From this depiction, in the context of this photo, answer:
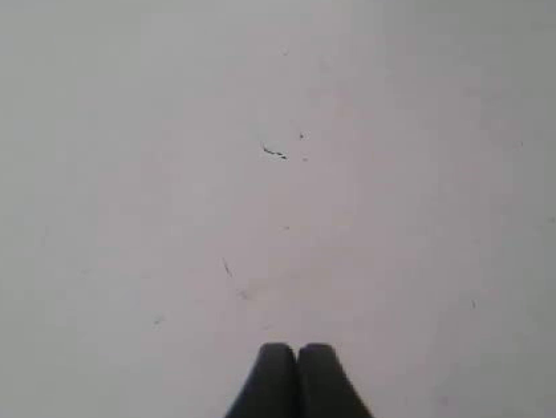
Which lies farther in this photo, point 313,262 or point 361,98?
point 361,98

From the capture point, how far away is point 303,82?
0.344 m

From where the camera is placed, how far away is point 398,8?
1.236ft

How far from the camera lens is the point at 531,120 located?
301mm

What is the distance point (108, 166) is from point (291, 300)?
125mm

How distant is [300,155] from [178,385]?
0.123 metres

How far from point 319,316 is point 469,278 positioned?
0.194ft

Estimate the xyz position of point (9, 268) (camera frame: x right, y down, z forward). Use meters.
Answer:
(-0.116, 0.026, 0.286)

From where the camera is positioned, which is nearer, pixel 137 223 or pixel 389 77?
pixel 137 223

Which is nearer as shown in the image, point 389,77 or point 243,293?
point 243,293

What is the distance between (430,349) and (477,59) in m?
0.172

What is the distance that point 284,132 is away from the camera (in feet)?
1.050

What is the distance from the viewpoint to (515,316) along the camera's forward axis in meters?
0.235

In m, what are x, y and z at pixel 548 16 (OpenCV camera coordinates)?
(0.144, -0.103, 0.351)

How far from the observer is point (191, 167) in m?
0.312

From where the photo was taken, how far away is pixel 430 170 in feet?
0.949

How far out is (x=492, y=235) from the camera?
0.855 ft

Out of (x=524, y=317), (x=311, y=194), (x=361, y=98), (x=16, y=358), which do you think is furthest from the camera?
(x=361, y=98)

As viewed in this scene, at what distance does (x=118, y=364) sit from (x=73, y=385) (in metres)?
0.017

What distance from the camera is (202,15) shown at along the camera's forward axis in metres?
0.402

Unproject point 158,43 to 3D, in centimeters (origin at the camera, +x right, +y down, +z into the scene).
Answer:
(-7.0, -9.8, 38.9)

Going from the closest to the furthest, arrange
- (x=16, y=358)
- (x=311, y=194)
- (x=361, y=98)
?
(x=16, y=358), (x=311, y=194), (x=361, y=98)

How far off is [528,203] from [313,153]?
98 mm
